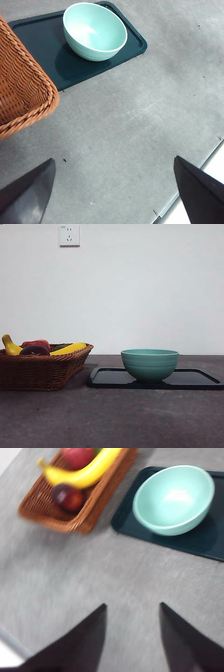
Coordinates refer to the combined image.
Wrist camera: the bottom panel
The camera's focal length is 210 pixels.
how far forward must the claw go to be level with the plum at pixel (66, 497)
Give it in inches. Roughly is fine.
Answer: 13in
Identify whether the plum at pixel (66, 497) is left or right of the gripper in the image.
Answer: Left
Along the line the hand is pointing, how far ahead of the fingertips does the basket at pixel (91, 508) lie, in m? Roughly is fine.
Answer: 0.29m
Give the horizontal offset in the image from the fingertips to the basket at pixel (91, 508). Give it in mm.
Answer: Left by 75mm
